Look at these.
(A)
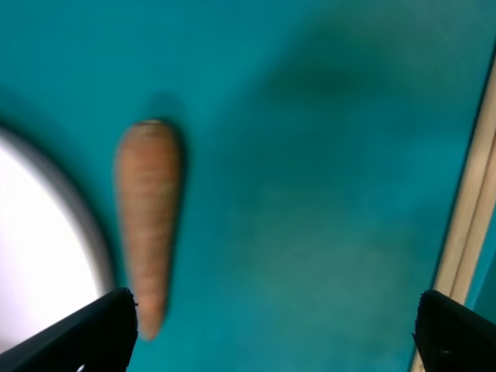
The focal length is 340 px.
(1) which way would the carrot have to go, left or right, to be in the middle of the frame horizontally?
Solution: right
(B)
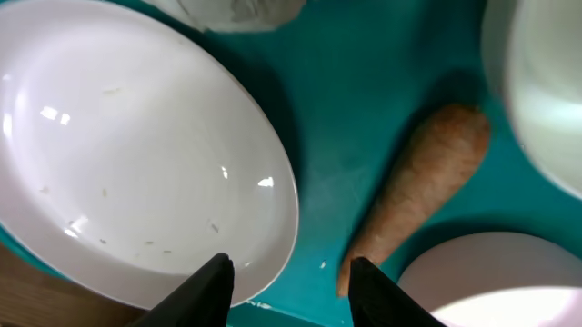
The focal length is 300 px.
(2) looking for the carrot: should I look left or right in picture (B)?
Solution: right
